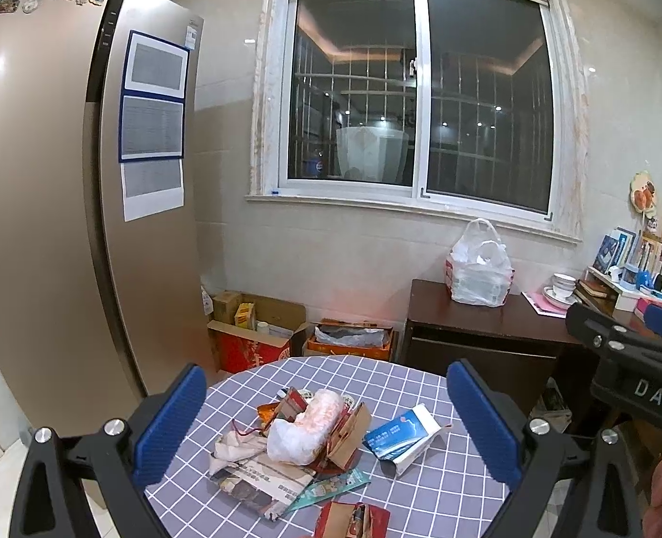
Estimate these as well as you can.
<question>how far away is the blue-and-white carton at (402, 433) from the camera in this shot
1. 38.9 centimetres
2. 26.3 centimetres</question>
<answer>1</answer>
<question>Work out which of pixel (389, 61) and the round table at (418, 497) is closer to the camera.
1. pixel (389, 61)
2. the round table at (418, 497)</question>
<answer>2</answer>
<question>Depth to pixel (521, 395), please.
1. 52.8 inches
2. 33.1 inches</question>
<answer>2</answer>
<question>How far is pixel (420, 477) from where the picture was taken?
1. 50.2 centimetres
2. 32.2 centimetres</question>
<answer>2</answer>
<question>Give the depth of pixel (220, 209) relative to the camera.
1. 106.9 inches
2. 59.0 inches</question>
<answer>2</answer>
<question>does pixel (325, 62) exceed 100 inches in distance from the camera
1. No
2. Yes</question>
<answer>1</answer>
